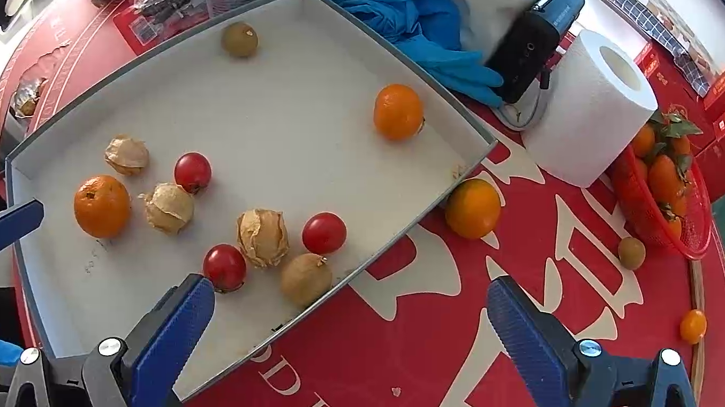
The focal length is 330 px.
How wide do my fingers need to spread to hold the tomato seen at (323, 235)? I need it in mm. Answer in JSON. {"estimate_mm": 24}
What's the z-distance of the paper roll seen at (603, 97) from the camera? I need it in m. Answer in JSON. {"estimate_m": 0.160}
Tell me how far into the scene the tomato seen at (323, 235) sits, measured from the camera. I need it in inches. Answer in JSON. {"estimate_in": 6.6}
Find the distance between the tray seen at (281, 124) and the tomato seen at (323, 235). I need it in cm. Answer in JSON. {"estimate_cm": 8.9}
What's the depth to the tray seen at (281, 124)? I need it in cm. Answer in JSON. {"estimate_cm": 21.7}
